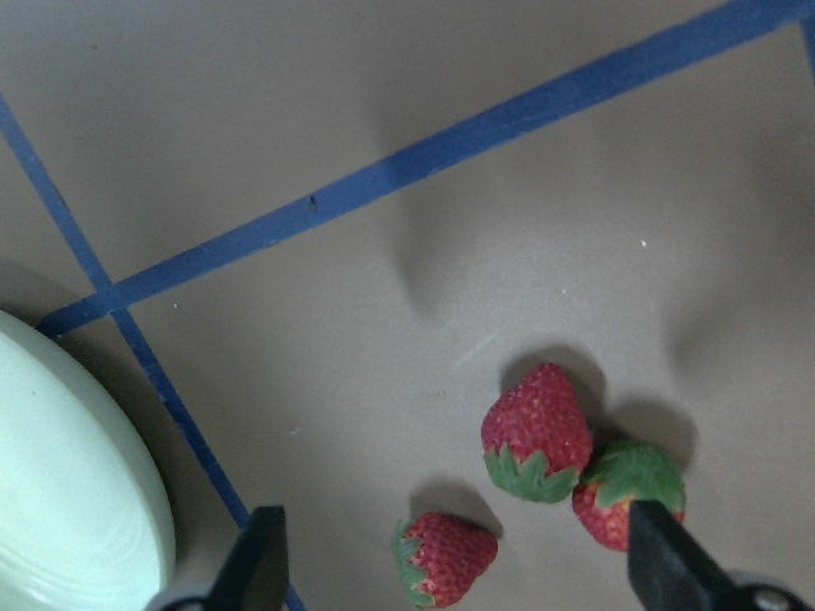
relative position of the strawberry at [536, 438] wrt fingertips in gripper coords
right: 0.9in, up: 0.8in, forward: 0.2in
